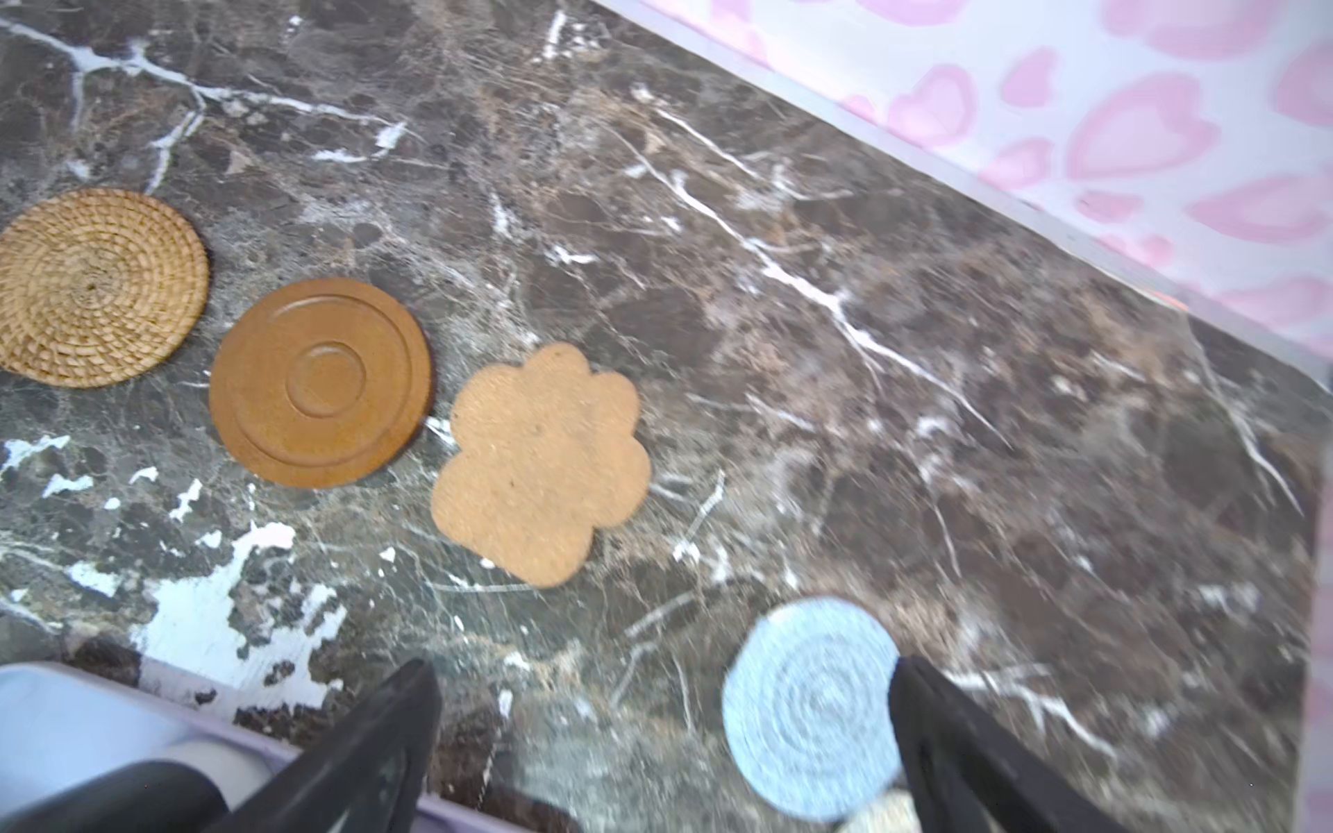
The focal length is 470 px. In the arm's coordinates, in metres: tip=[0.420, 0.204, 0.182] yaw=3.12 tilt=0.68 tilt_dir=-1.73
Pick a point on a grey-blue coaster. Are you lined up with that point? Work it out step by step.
Grey-blue coaster: pixel (812, 741)
Where the gripper would land if it went straight down: (621, 578)
Gap right in the image ≈ 0.106 m
Gap up in the image ≈ -0.082 m
Image right, in the arm's axes = (cos(yaw), sin(yaw)) = (cos(3.12), sin(3.12)) = (-1.000, 0.022)
Image up, in the arm's axes = (-sin(yaw), cos(yaw)) = (-0.022, -1.000)
Move = gap right × image right + gap up × image up = 0.106 × (-1.000, 0.022) + (-0.082) × (-0.022, -1.000) = (-0.104, 0.084) m
New position = tip + move = (0.420, 0.204) + (-0.104, 0.084) = (0.316, 0.288) m
Distance to move = √((-0.104)² + 0.084²) = 0.134 m
Lined up (within 0.02 m)? 0.134 ≥ 0.02, so no
